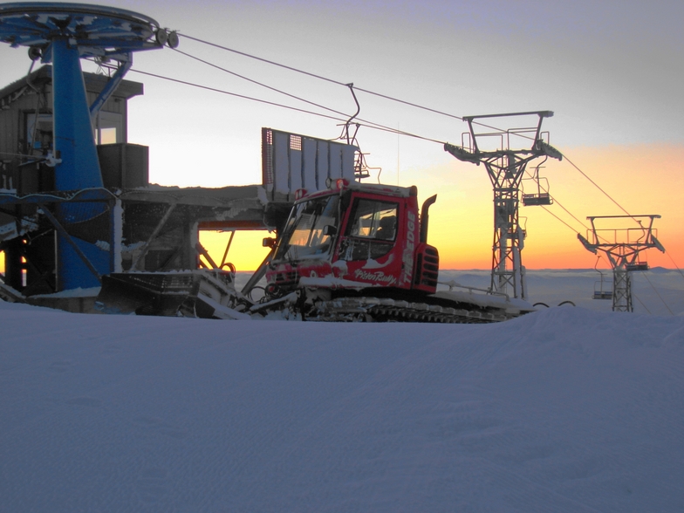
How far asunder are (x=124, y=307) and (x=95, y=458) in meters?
8.32

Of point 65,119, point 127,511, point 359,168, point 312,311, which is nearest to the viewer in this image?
point 127,511

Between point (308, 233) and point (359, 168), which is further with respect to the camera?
point (359, 168)

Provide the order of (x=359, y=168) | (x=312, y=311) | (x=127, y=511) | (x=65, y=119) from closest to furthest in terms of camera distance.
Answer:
(x=127, y=511) < (x=312, y=311) < (x=65, y=119) < (x=359, y=168)

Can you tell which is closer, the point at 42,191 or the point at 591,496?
the point at 591,496

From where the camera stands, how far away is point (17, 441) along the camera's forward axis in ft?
10.7

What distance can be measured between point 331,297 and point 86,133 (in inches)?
352

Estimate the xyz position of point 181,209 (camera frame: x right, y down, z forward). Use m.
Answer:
(-4.20, -1.22, 17.36)

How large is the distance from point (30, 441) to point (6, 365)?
1.41 meters

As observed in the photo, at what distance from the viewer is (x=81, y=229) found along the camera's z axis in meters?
14.9

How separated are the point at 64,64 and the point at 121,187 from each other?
365 centimetres

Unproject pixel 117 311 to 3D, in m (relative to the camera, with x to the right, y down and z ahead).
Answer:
(-3.76, 0.93, 11.09)

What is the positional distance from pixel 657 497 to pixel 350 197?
821 cm

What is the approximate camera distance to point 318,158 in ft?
65.8

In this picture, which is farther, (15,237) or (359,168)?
(359,168)

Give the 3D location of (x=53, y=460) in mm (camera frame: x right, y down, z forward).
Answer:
(-1342, 948, 3084)

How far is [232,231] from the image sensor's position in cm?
1995

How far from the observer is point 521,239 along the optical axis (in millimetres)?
29469

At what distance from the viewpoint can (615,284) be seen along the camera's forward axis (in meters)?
38.1

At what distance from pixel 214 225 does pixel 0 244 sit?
5.74m

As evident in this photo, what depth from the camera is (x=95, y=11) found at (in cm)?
1561

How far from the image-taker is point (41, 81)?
21531mm

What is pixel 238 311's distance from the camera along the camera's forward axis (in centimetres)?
1180
